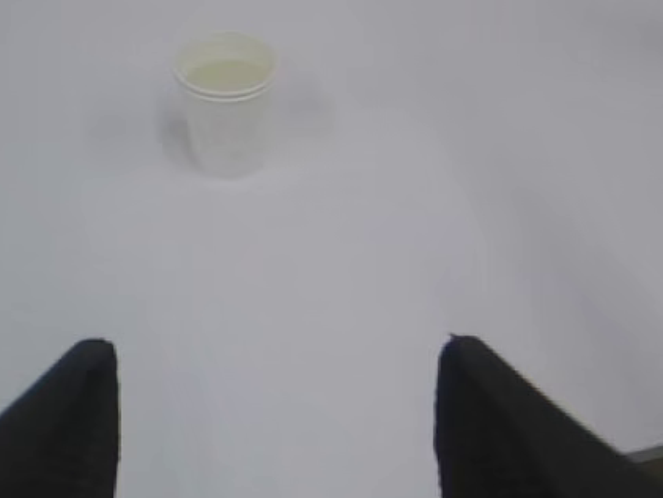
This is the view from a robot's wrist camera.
Say whether the surface at column 287, row 96 is located less than 30 centimetres from the camera that shot this.
A. No B. Yes
Answer: A.
How much extra depth does the surface at column 103, row 93 have over the surface at column 27, row 270?
A. 26.5 centimetres B. 12.1 centimetres
Answer: B.
The surface at column 155, row 156 nearer to the lens than the surface at column 575, row 79?
A. No B. Yes
Answer: B.
